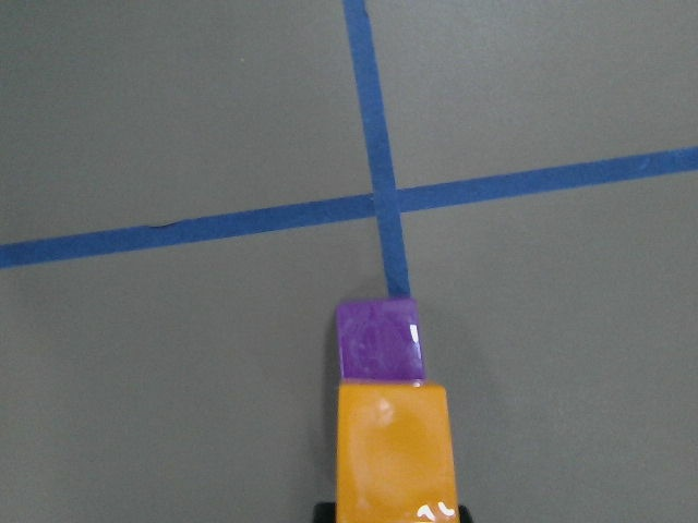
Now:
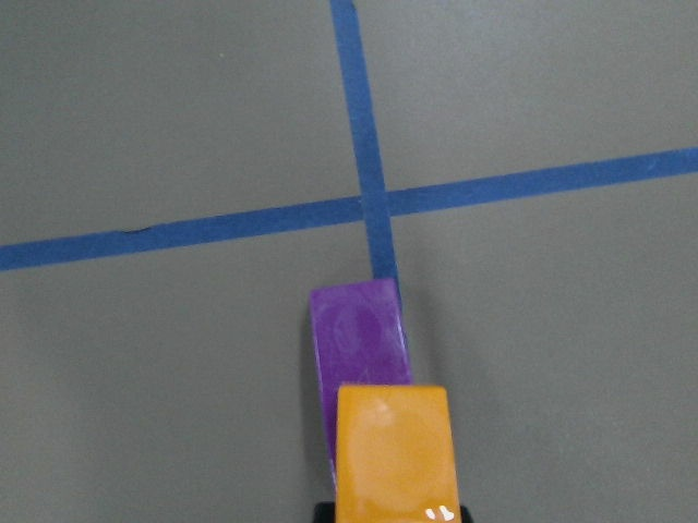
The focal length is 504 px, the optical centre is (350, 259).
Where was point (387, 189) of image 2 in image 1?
[398, 186]
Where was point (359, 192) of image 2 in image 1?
[371, 190]
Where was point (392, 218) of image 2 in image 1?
[402, 214]
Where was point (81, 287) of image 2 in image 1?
[111, 278]
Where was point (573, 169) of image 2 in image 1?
[570, 168]
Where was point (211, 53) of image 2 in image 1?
[231, 58]
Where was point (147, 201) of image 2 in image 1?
[173, 198]
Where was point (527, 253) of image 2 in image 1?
[527, 246]
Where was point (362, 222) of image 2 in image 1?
[374, 218]
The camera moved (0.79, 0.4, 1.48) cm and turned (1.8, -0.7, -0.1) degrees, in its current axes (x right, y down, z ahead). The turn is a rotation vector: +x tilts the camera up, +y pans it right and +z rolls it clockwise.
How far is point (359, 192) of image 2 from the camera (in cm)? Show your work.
In image 1: (371, 190)
Lens distortion: small
With the camera's turn undone = (371, 190) rotated by (-1.8, 0.7, 0.1) degrees = (377, 206)
Disparity in x = 377 − 359 = 18 px
Pixels from centre = 377 − 350 = 27 px
Depth = (focal length × move right − pixels from centre × move ahead) ÷ disparity = (504 × 0.79 − 27 × 1.48) ÷ 18 = (398.16 − 39.96) ÷ 18 = 358.2 ÷ 18 = 19.9 cm
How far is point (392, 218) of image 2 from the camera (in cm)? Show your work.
In image 1: (402, 214)
Lens distortion: small
With the camera's turn undone = (402, 214) rotated by (-1.8, 0.7, 0.1) degrees = (408, 230)
Disparity in x = 408 − 392 = 16 px
Pixels from centre = 408 − 350 = 58 px
Depth = (focal length × move right − pixels from centre × move ahead) ÷ disparity = (504 × 0.79 − 58 × 1.48) ÷ 16 = (398.16 − 85.84) ÷ 16 = 312.32 ÷ 16 = 19.5 cm
